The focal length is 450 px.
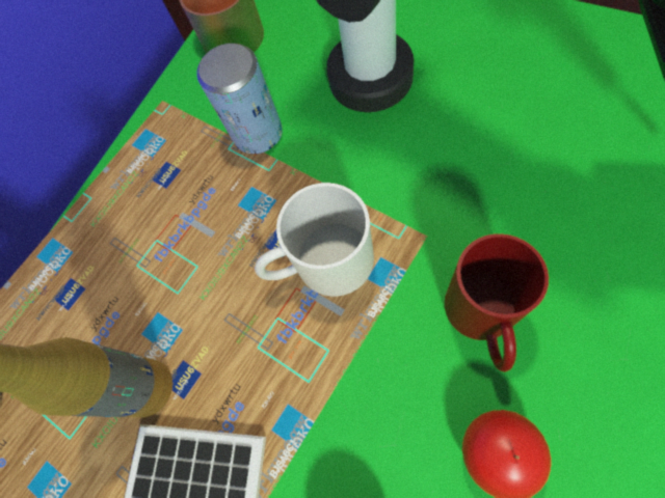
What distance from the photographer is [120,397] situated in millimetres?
396

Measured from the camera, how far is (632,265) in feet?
1.531

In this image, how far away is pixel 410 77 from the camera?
0.558 m

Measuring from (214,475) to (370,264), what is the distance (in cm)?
25.6

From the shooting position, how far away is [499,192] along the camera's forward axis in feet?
1.688

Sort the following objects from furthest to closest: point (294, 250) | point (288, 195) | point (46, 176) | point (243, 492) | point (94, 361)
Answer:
1. point (46, 176)
2. point (288, 195)
3. point (294, 250)
4. point (243, 492)
5. point (94, 361)

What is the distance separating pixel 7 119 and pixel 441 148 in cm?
77.6

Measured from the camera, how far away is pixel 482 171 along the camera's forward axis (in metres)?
0.527

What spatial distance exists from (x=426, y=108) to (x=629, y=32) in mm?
272

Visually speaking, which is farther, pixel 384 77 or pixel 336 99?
pixel 336 99

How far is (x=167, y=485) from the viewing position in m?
0.432

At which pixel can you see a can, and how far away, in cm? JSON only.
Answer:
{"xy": [240, 97], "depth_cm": 47.5}

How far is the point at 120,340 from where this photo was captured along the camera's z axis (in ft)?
1.670

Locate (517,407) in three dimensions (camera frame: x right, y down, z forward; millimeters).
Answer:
(177, 152, 433)

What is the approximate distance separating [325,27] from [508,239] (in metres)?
0.426

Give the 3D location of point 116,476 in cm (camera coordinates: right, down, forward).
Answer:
(-21.8, 23.0, 45.7)

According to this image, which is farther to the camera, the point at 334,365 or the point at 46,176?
the point at 46,176

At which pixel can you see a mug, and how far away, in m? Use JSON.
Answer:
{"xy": [323, 240], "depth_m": 0.516}

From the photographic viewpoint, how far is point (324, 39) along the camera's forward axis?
2.066 ft
